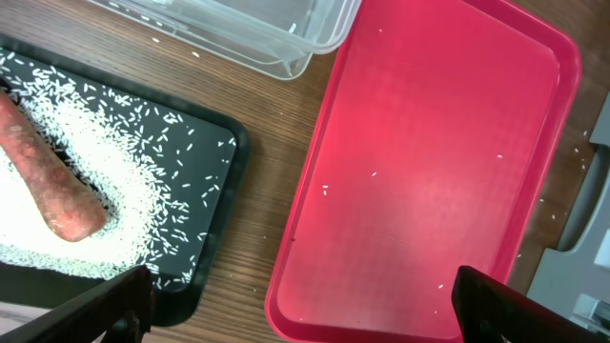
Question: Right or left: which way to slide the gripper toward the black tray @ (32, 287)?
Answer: Left

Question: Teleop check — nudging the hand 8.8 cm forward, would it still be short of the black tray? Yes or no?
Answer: Yes

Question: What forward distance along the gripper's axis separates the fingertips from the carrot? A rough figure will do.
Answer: 13 cm

